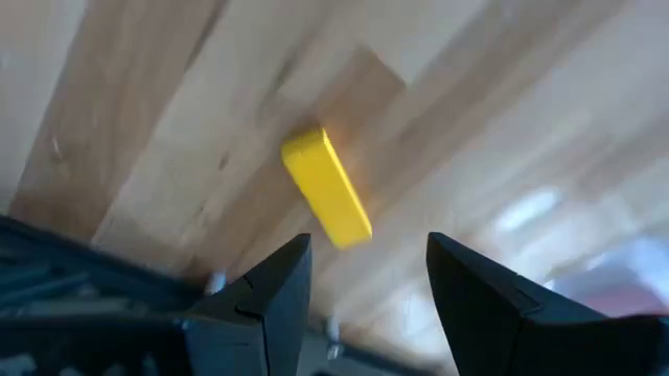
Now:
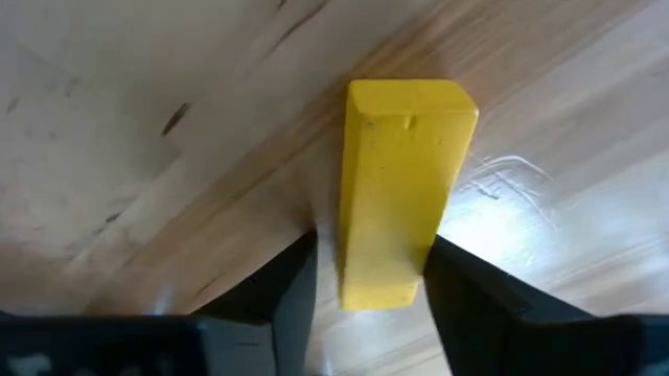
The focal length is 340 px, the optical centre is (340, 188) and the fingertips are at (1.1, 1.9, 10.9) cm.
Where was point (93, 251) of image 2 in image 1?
[192, 229]
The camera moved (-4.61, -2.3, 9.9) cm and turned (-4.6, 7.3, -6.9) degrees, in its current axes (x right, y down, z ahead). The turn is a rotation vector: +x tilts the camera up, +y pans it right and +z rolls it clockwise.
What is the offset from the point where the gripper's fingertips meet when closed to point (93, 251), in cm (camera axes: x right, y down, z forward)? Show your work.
Match in image 1: (192, 229)
Lens distortion: small
With the camera's turn undone = (192, 229) rotated by (4.6, -7.3, 6.9) degrees = (136, 181)
Disparity in y = 181 - 251 = -70 px
Pixels from centre = 181 - 188 = -7 px
Depth = (focal length × move down - pixels from centre × move ahead) / disparity = (340 × (-2.3) - (-7) × 9.9) / (-70) = (-782 - (-69.3)) / (-70) = -712.7 / (-70) = 10.2 cm
Right of the camera = (x - centre x) × depth / focal length = (93 - 340) × 10.2 / 340 = -7.4 cm
Down from the camera = (y - centre y) × depth / focal length = (251 - 188) × 10.2 / 340 = 1.9 cm
From the fingertips = (right, down, depth) - fingertips = (-7.4, 1.9, 10.2) - (1.1, 1.9, 10.9) = (-8.5, 0.0, -0.7) cm
Is that point where the fingertips would close? no
